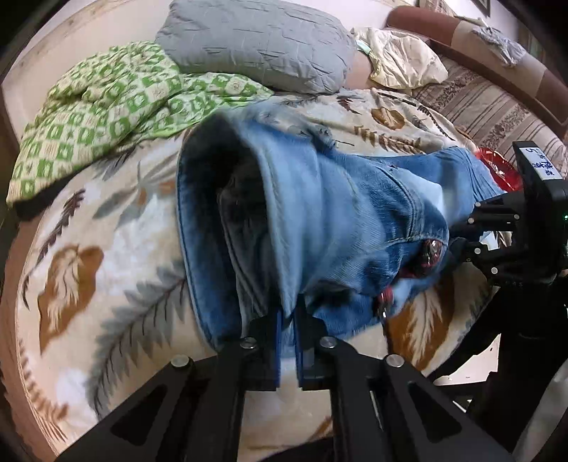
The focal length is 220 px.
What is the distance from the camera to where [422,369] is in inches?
5.81

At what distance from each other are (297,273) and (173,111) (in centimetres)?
43.8

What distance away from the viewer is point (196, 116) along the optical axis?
373 millimetres

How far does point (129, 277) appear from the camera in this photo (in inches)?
6.90

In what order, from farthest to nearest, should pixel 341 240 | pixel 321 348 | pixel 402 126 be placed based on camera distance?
1. pixel 402 126
2. pixel 341 240
3. pixel 321 348

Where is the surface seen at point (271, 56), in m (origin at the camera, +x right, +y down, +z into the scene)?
(-0.029, -0.457, 0.386)

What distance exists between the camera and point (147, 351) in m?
0.141

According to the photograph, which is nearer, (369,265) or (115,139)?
(369,265)

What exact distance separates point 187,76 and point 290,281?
57.3 cm

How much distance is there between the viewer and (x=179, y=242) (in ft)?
0.662

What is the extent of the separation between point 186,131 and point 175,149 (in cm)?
6.3

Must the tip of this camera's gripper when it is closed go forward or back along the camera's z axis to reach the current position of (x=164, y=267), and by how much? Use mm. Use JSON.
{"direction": "forward", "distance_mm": 55}

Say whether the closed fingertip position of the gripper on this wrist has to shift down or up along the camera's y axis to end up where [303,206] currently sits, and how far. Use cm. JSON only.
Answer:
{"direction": "up", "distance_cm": 5.3}

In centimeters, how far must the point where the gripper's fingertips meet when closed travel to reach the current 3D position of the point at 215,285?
6.0

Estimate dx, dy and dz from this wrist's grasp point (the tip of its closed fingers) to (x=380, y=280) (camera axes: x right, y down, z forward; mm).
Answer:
(64, -11, 2)

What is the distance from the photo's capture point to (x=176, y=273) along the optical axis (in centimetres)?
18.3

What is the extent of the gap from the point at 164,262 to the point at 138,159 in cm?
24.4

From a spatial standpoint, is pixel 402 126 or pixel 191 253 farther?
pixel 402 126

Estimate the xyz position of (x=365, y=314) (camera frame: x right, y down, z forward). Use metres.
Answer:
(0.059, 0.050, 0.143)

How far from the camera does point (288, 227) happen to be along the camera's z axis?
10.1 cm

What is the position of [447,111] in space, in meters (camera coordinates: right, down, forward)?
(0.599, -0.482, 0.513)

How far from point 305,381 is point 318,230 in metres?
0.072

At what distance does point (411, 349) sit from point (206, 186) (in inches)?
9.01

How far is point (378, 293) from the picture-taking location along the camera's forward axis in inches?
5.51

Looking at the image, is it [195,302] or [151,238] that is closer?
[195,302]

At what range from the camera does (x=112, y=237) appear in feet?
0.662

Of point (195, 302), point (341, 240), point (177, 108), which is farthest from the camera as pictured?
point (177, 108)
